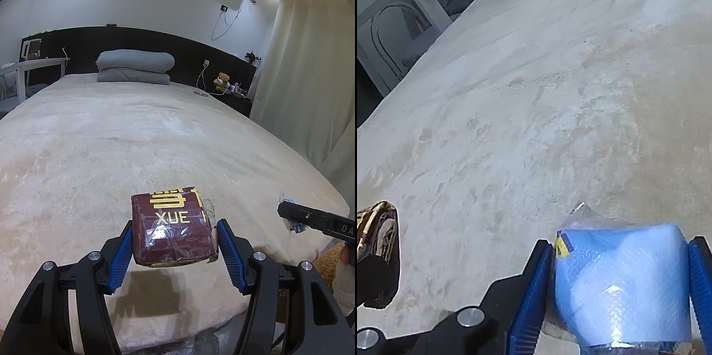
### More than 7 inches between the camera and the light blue tissue pack at x=622, y=282? Write 1 for yes and 0 for no.
0

### please estimate depth for the spot at x=635, y=165
No need to be exact.
~10 inches

### how far apart the spot at x=572, y=51 and the light blue tissue pack at x=622, y=282
No need to be exact.
~14 inches

### What depth does the camera see the spot at x=572, y=51 at? No need to be exact.
~16 inches

### I need to know: is the spot at x=544, y=63 over 10 inches from the camera? Write 1 for yes and 0 for no.
1

### Can you tell me which is farther away, the spot at x=474, y=273 or the spot at x=649, y=163?
the spot at x=474, y=273

### Say the depth of the spot at x=563, y=71. No need to be exact.
~16 inches

### How far apart, point to point, are the spot at x=456, y=236 and the spot at x=474, y=273? No need to be exact.
~2 inches

